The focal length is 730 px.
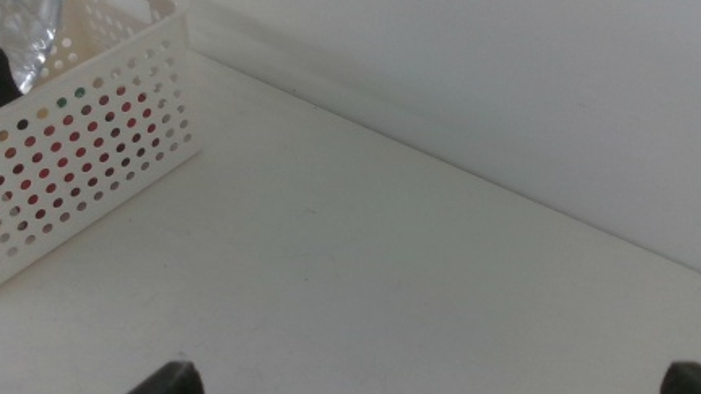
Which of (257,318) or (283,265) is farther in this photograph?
(283,265)

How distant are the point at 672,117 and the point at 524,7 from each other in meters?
0.130

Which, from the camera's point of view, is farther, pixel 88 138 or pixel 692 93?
pixel 88 138

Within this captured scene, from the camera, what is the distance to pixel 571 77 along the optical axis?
0.539 meters

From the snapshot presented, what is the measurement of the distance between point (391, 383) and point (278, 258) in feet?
0.482

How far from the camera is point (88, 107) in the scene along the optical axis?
1.814 ft

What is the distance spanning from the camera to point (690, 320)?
0.546 meters

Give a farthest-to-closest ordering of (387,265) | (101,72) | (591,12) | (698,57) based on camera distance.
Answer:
(387,265) → (101,72) → (591,12) → (698,57)

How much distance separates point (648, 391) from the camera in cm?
50.3

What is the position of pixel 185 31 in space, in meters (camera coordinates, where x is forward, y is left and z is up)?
(0.594, 0.129, 0.130)

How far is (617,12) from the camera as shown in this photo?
0.486 m

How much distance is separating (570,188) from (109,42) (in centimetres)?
44.2

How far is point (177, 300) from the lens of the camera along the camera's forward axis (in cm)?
57.2

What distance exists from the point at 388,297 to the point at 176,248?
18.1 cm

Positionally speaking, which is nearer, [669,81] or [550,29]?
[669,81]

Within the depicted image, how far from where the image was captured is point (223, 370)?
525 millimetres

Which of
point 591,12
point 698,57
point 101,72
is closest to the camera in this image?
point 698,57

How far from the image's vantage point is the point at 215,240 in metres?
0.615

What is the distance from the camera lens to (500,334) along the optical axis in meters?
0.543

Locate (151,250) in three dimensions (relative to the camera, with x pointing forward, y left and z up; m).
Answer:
(0.610, 0.162, -0.044)

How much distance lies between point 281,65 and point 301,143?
0.101 metres

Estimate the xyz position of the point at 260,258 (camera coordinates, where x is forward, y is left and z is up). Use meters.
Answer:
(0.600, 0.073, -0.050)

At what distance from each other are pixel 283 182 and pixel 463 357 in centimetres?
23.7
